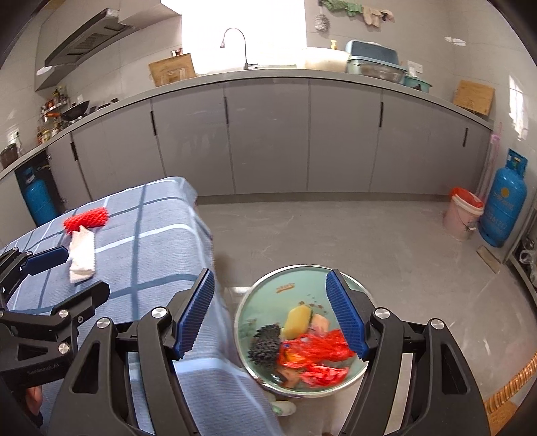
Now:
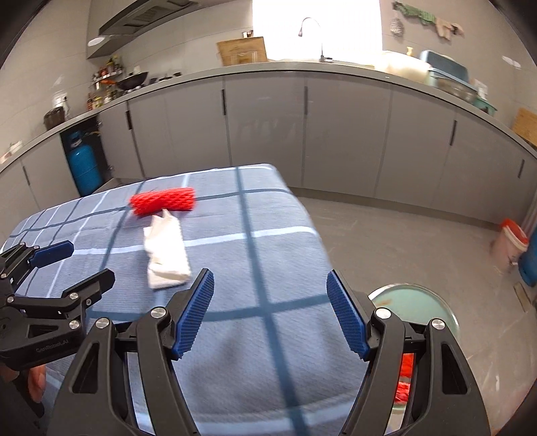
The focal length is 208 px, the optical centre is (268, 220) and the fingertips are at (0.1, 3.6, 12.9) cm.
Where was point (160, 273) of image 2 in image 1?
[76, 271]
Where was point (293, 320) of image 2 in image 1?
[149, 295]
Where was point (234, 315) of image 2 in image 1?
[115, 295]
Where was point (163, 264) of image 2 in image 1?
[79, 265]
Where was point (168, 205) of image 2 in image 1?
[88, 223]
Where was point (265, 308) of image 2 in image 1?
[134, 288]
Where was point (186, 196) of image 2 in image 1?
[99, 214]
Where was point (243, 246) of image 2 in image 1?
[131, 245]
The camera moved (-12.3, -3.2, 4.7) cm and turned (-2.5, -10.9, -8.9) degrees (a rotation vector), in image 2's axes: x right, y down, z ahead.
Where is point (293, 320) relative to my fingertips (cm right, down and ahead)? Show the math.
Match in image 1: (149, 295)
Lens distortion: too large to triangulate
Depth ≈ 16.5 cm
Right of the camera ≈ 2.1 cm
Down from the camera ≈ 8.7 cm
Offset = (right, down, depth) − fingertips = (2.1, 8.7, 16.5) − (0.1, 3.6, 12.9) = (2.0, 5.1, 3.6) cm
Is that point where the fingertips would close? no
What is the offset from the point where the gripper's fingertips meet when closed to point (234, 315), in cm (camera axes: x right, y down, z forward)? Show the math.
Match in image 1: (115, 295)
Lens distortion: too large to triangulate
Depth ≈ 17.2 cm
Right of the camera ≈ -3.1 cm
Down from the camera ≈ 8.6 cm
Offset = (right, down, depth) − fingertips = (-3.1, 8.6, 17.2) − (0.1, 3.6, 12.9) = (-3.2, 5.0, 4.3) cm
Is that point where the fingertips would close? no
